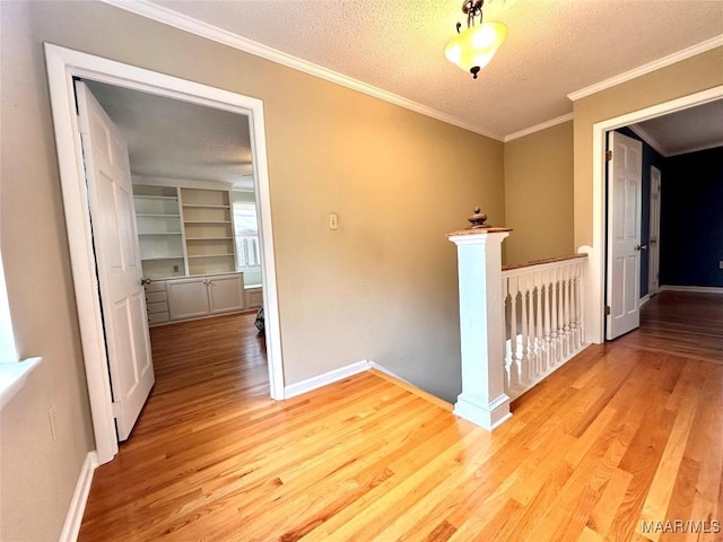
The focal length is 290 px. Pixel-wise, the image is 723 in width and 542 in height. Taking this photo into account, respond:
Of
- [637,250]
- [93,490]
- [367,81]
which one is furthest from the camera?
[637,250]

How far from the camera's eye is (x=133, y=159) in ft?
12.8

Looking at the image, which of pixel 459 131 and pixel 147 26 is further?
pixel 459 131

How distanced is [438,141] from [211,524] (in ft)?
11.1

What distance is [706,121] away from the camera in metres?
3.60

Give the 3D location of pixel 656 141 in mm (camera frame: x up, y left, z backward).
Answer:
(1921, -4387, -4348)

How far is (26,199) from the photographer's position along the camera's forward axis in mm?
1117

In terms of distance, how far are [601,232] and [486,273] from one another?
199cm

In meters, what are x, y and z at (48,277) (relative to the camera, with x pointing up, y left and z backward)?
(-0.03, 1.32, -1.23)

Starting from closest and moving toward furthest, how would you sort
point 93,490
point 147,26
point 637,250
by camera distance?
point 93,490, point 147,26, point 637,250

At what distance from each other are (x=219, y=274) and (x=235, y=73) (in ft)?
13.2

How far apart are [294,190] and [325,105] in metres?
0.74

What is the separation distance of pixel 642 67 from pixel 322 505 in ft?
12.3

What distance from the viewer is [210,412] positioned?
1.97 meters

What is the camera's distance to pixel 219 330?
4.24 meters

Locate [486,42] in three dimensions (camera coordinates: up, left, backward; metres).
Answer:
(1.11, -0.60, -1.42)

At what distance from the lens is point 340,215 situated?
2.34 meters

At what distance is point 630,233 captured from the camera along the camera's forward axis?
306 cm

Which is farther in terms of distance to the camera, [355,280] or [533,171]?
[533,171]

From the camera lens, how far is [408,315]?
2871mm

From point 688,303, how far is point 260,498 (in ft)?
19.6

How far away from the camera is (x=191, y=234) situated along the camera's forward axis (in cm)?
525

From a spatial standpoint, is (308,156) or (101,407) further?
(308,156)
